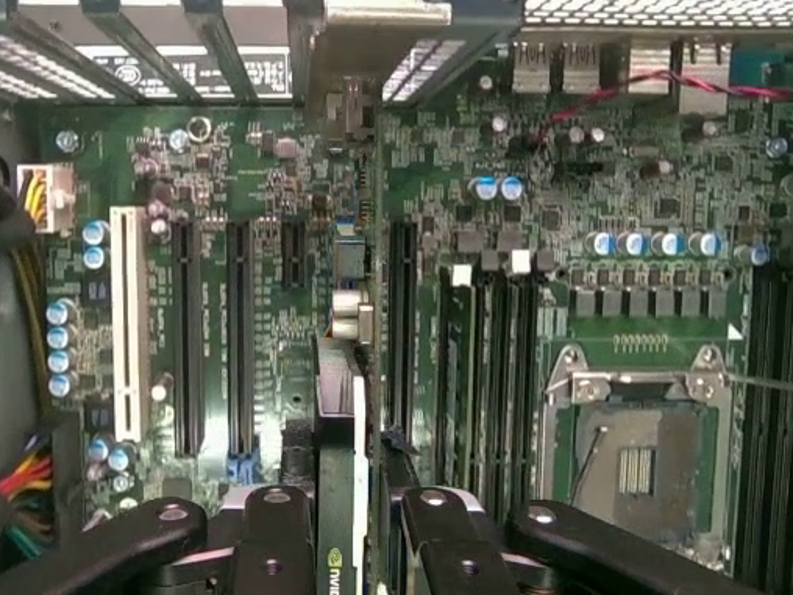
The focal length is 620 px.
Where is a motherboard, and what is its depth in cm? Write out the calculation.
Pixel: (540, 277)
Opposite edges: (47, 291), (752, 334)
Apparent span = sqrt((752 - 47)^2 + (334 - 291)^2) = 706 px
Real span ≈ 27.5 cm
Distance = focal length * real span / apparent span = 620 * 27.5 / 706 = 24.2 cm
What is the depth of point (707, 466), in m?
0.24
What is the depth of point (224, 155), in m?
0.23
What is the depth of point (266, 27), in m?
0.14
